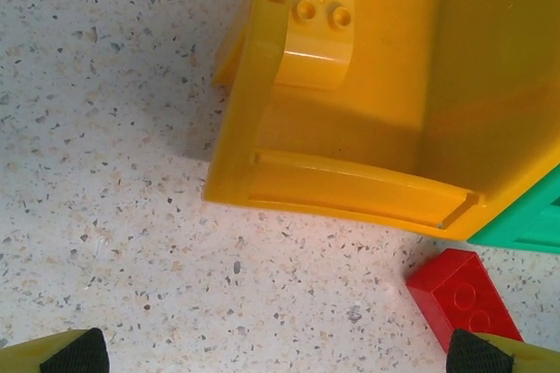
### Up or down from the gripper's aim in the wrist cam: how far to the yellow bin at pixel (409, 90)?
Up: 32mm.

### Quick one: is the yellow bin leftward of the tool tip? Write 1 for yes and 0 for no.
0

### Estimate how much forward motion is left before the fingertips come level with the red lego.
83mm.

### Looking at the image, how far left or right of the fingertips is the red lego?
Right: 83mm.

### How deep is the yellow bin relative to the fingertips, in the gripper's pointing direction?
142mm.

